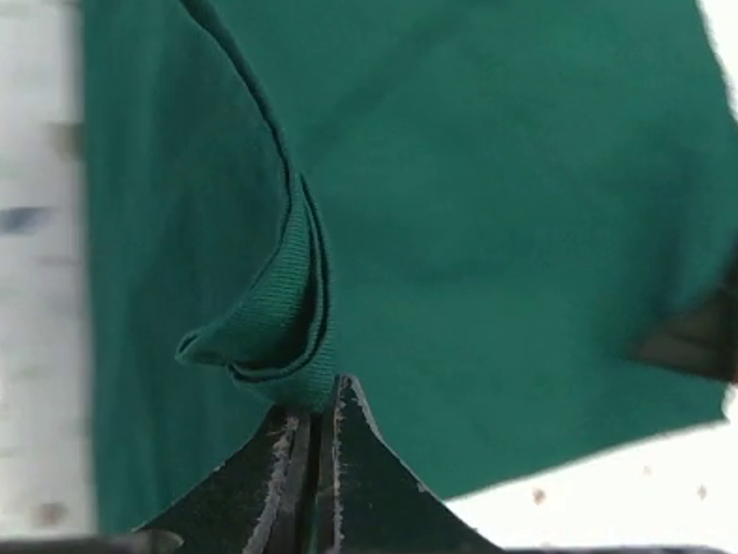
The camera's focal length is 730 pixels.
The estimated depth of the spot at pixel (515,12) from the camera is 40.4 centimeters.
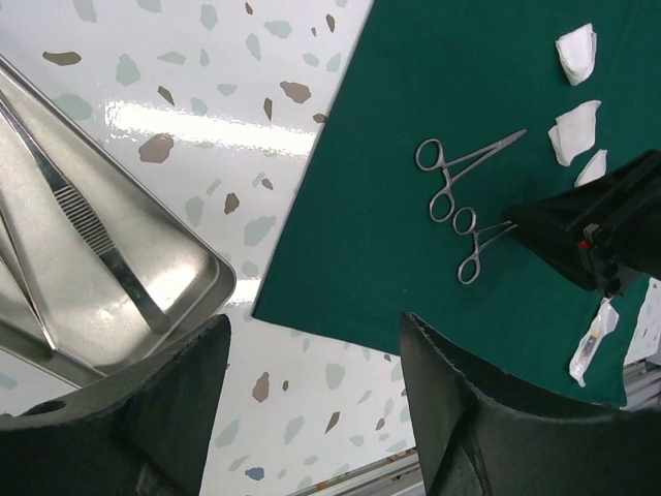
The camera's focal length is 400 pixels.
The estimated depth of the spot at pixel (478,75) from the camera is 33.1 centimeters.
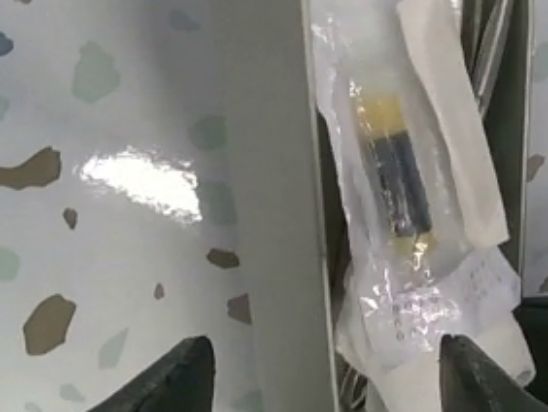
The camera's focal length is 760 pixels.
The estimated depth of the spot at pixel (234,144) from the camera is 17.4 centimeters.
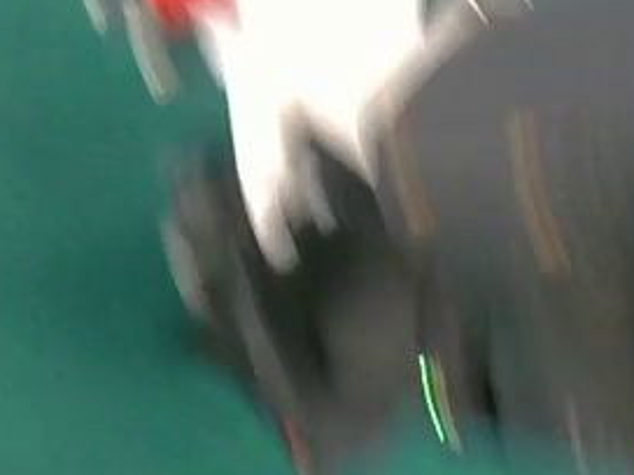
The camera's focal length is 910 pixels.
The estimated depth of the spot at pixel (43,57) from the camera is 31.0 centimeters.
